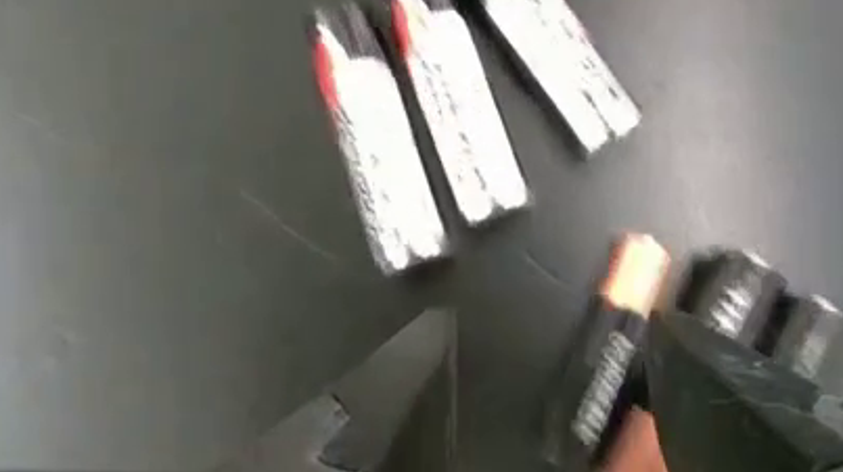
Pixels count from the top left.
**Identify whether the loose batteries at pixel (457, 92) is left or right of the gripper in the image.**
left

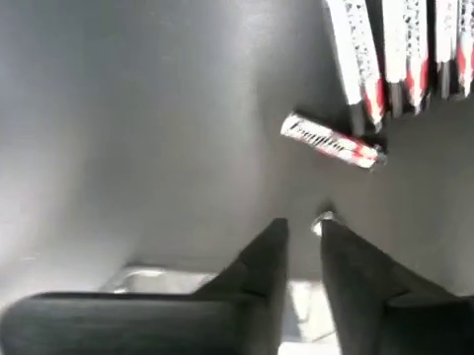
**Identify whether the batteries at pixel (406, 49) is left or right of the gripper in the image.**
right

